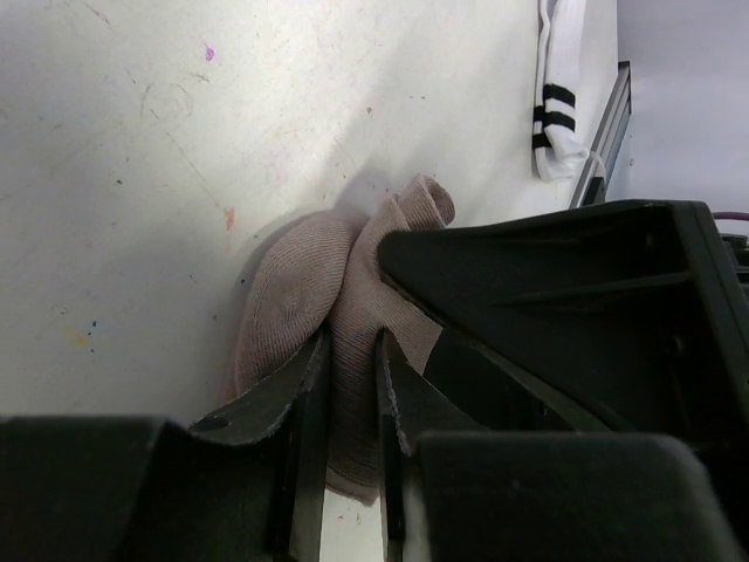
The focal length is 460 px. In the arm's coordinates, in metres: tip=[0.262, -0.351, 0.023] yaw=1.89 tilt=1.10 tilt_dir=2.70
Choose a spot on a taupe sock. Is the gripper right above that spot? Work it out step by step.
Taupe sock: pixel (368, 307)
Spot straight below the gripper: (354, 338)
Gap right in the picture ≈ -0.003 m
Gap up in the picture ≈ 0.013 m
Picture right, in the arm's axes = (cos(yaw), sin(yaw)) = (cos(1.89), sin(1.89)) = (-0.314, 0.949)
Picture up, in the arm's axes = (-sin(yaw), cos(yaw)) = (-0.949, -0.314)
Move = gap right × picture right + gap up × picture up = -0.003 × (-0.314, 0.949) + 0.013 × (-0.949, -0.314) = (-0.011, -0.007) m
Goal = tip + move = (0.262, -0.351) + (-0.011, -0.007) = (0.251, -0.358) m
Distance to move = √((-0.011)² + (-0.007)²) = 0.013 m
Lined up (within 0.02 m)? 0.013 < 0.02, so yes
